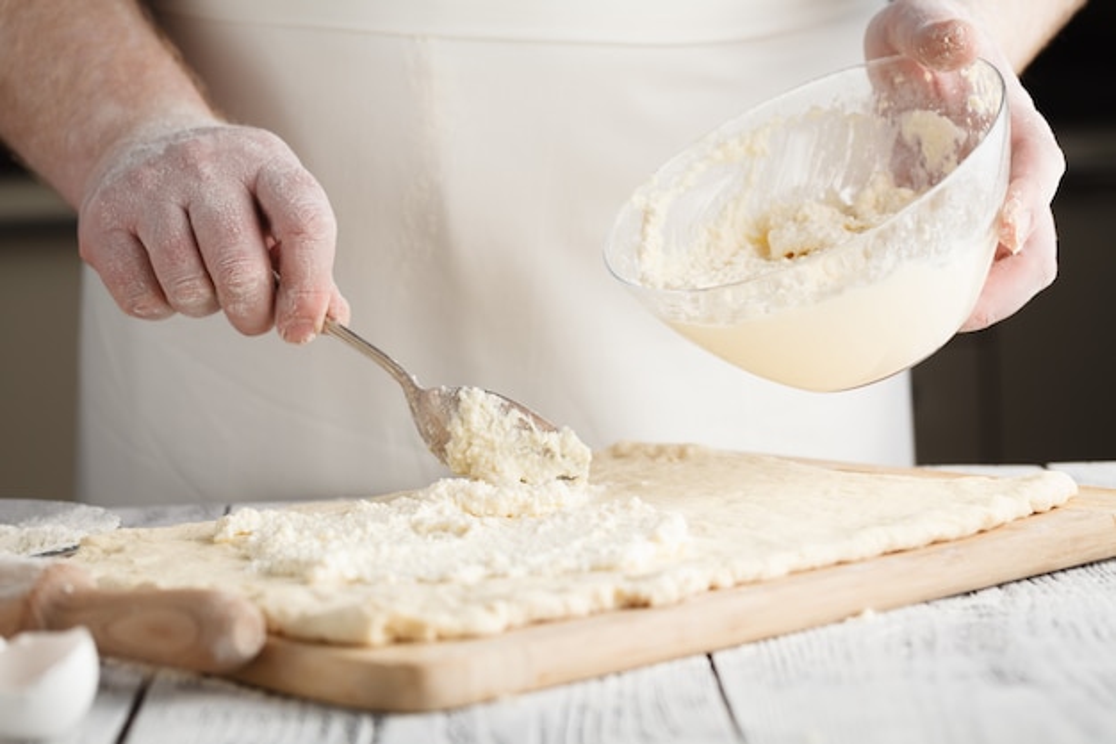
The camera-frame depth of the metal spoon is 0.916 metres.
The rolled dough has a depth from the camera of 0.770 metres.
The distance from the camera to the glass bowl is 0.896 metres.
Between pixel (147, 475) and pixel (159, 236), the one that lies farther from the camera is pixel (147, 475).
